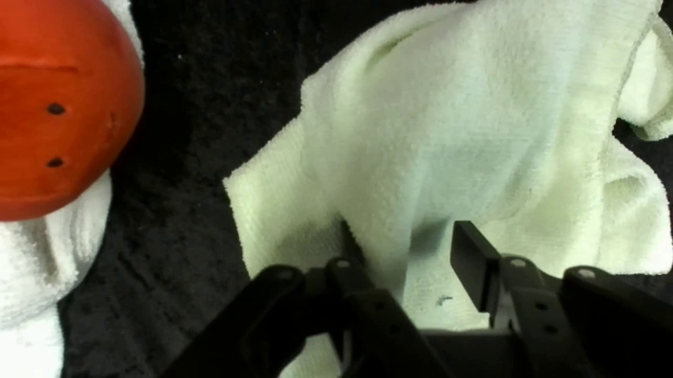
Is the plush toy near (63, 105) nearer than 230 millimeters to the camera or not? Answer in JSON.
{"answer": true}
If you measured straight from the plush toy near (63, 105) to the pale green cloth near (473, 132) with a ruler, what would you get (mm)? No need to be exact. Answer in JSON.
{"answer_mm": 135}
What distance separates the surface at (50, 312) from the surface at (65, 291) (mm)? No need to be exact. Answer in JSON.
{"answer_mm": 31}
How long would a straight line from the surface at (190, 271) to the surface at (374, 150) be (mm)? No need to be exact. Answer in JSON.
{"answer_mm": 124}
